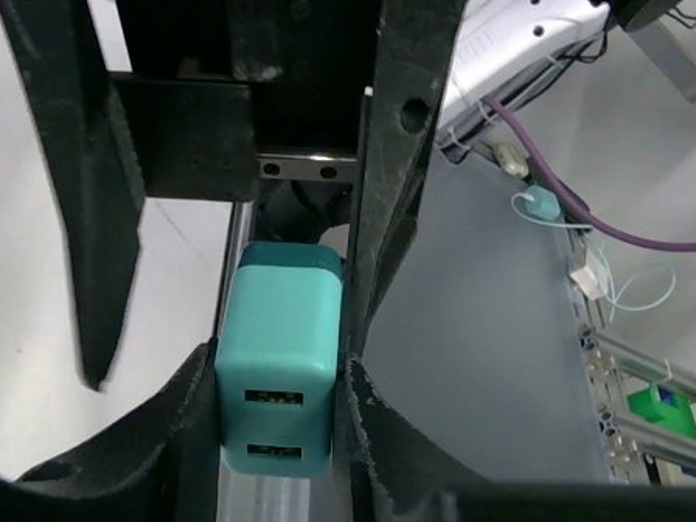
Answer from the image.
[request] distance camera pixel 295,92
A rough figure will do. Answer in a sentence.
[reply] Pixel 295,92 sits about 17cm away.
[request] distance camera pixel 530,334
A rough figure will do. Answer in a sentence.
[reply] Pixel 530,334 sits about 78cm away.
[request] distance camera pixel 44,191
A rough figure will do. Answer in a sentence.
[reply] Pixel 44,191 sits about 47cm away.
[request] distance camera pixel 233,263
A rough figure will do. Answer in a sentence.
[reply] Pixel 233,263 sits about 55cm away.
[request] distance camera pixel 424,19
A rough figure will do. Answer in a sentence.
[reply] Pixel 424,19 sits about 14cm away.
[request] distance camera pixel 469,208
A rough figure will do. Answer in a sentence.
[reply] Pixel 469,208 sits about 84cm away.
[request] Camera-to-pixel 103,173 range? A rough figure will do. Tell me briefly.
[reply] Looks like 16cm.
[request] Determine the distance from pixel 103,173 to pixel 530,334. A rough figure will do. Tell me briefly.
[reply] approx 70cm
